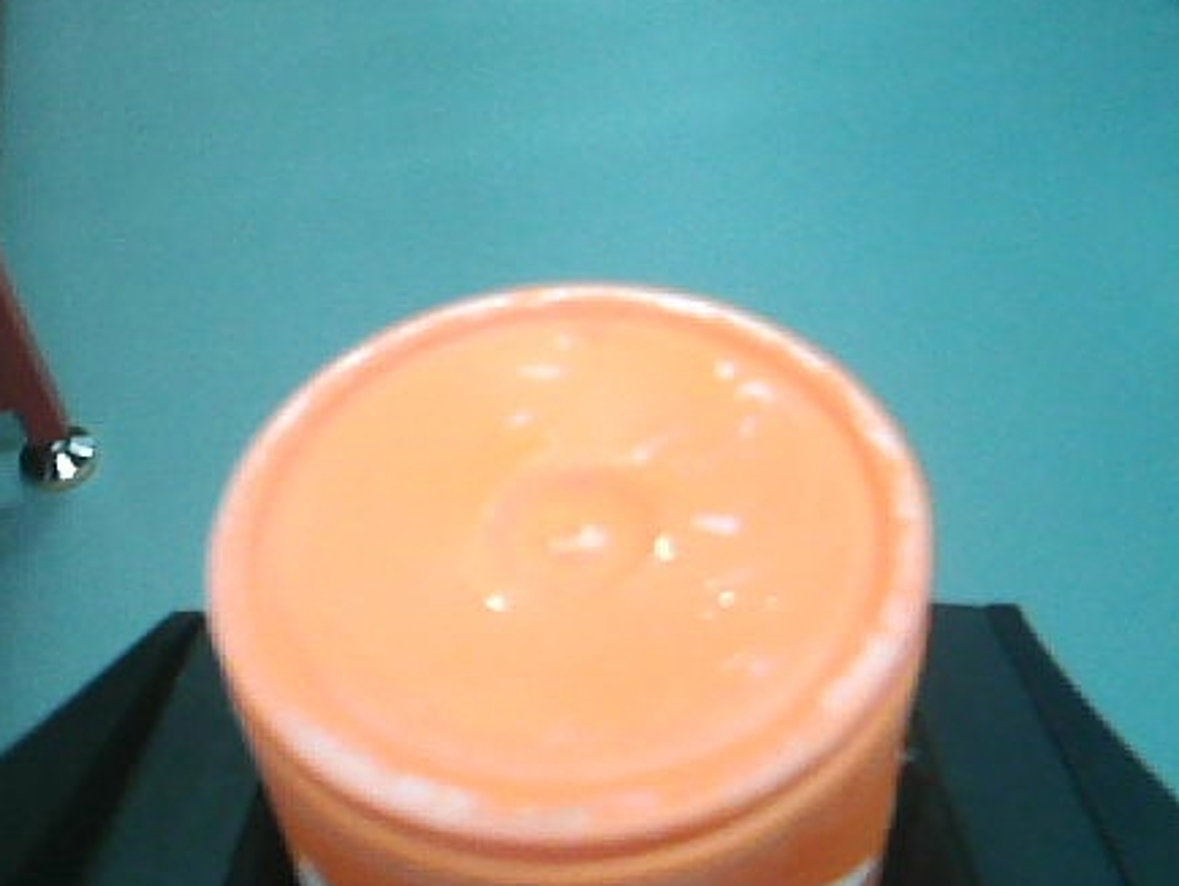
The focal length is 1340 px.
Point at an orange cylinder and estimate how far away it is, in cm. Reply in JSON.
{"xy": [571, 506], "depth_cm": 10.6}
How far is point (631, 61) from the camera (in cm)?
196.4
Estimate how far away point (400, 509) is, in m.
0.107
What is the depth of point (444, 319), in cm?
12.4
